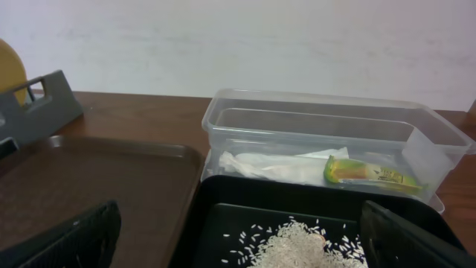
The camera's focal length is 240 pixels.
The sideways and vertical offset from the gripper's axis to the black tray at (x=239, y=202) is 0.1 inches right and 5.5 inches down.
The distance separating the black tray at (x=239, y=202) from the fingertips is 8.9 inches.
